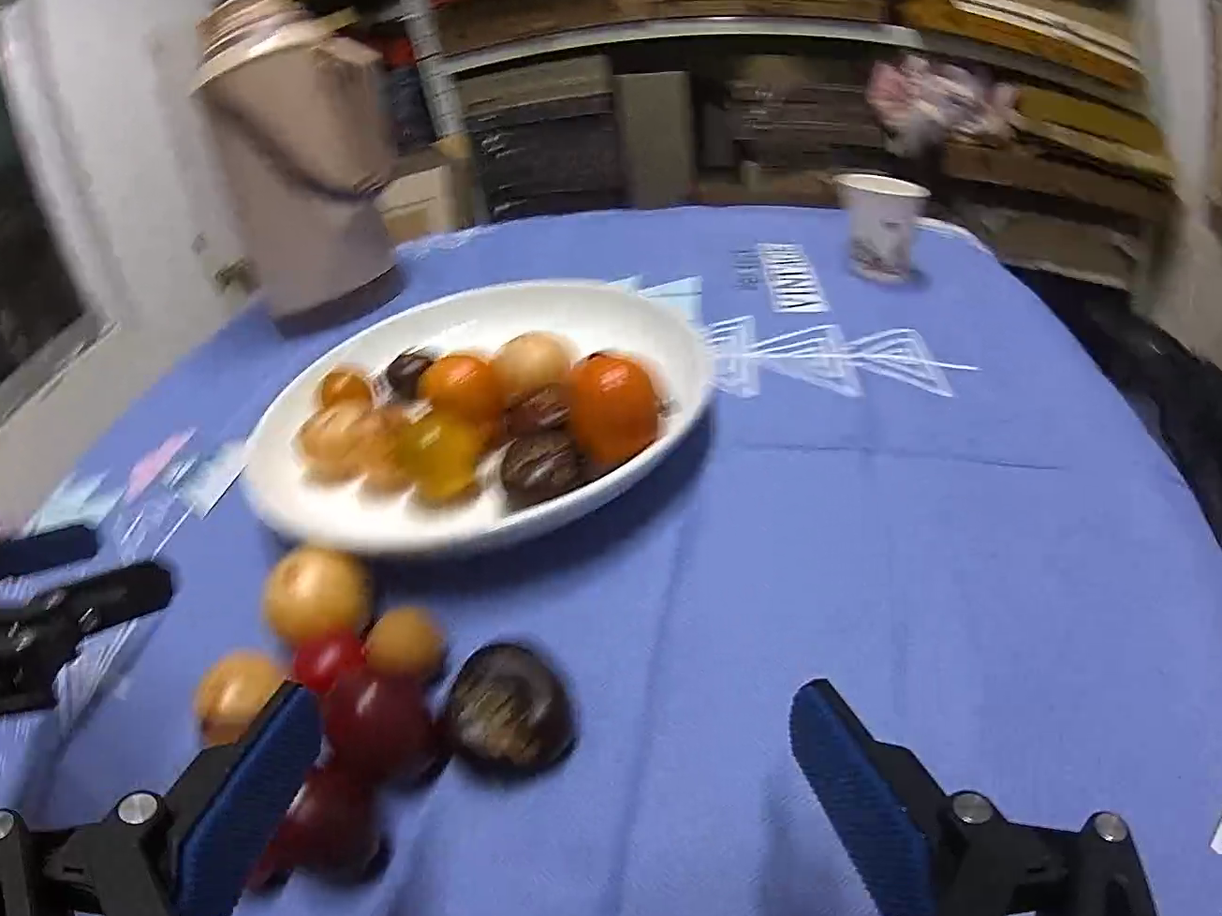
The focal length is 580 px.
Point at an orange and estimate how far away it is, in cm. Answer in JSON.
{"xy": [617, 406], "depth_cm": 22.0}
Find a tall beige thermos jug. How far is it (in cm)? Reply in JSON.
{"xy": [294, 102], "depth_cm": 37.8}
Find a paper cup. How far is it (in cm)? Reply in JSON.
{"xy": [882, 208], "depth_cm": 34.4}
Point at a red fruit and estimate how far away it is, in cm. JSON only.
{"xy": [377, 723], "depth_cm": 16.0}
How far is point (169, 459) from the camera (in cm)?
39.4
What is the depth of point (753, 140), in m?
1.048
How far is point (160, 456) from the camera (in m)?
0.404
